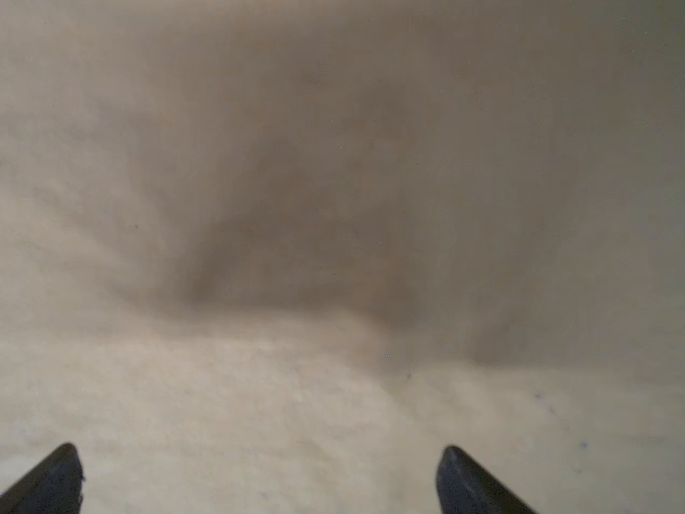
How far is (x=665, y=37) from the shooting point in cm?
12.0

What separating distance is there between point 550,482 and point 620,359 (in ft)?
0.153

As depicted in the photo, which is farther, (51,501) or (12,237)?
(12,237)

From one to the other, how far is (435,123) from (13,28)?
131 millimetres

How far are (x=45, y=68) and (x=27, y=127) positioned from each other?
0.018 meters

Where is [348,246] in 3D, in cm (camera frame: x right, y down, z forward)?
(0.1, -0.3, 11.9)

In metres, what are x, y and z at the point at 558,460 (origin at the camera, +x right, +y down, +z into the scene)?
(0.072, 0.066, 0.144)

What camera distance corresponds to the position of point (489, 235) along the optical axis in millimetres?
125

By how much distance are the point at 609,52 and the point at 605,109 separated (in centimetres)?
1.4

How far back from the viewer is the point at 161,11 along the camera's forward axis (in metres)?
0.098

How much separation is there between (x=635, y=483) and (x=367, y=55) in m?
0.162

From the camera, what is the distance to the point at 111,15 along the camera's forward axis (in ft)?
0.315

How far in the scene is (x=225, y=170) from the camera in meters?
0.109

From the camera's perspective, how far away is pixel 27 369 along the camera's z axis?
0.113 metres

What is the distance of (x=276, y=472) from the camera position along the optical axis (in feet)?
0.435

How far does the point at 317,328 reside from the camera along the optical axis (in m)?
0.124

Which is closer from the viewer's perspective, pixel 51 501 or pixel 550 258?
pixel 51 501

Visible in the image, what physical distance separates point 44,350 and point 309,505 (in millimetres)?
111

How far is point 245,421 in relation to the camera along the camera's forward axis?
127 millimetres

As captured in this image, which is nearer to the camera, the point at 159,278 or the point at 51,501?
the point at 51,501

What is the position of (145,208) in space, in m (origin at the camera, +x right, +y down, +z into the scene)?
(-0.064, -0.015, 0.108)
